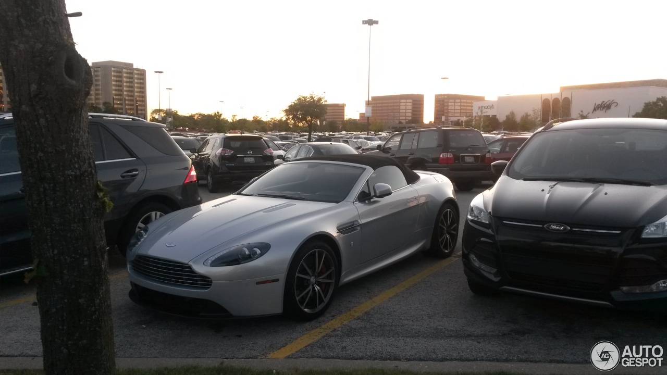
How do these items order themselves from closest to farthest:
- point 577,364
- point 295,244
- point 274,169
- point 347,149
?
point 577,364
point 295,244
point 274,169
point 347,149

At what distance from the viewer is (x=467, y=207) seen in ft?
36.4

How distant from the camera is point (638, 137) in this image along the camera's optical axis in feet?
17.2

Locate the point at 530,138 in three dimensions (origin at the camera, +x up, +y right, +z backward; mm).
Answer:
(556, 2226, -5988)

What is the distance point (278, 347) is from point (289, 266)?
2.14ft

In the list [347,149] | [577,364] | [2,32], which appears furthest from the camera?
[347,149]

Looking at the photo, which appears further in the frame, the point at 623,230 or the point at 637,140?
the point at 637,140

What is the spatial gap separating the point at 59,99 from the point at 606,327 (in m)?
4.36

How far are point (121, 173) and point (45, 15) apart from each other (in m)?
4.08

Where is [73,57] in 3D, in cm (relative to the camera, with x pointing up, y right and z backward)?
(63, -126, -256)

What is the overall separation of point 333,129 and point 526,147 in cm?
7412

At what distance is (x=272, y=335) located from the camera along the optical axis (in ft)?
14.2

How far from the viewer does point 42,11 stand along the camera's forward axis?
8.24ft

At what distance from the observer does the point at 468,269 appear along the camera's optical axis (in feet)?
15.7

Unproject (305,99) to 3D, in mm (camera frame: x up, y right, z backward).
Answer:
(7530, -2435, -45500)

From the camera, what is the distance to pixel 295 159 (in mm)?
6793

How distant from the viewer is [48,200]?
2.55 metres

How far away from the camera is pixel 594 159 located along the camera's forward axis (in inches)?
205

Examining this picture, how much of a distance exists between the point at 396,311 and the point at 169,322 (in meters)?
2.03

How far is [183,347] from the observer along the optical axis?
4.13m

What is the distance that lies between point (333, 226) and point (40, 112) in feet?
9.33

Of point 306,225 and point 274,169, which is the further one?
point 274,169
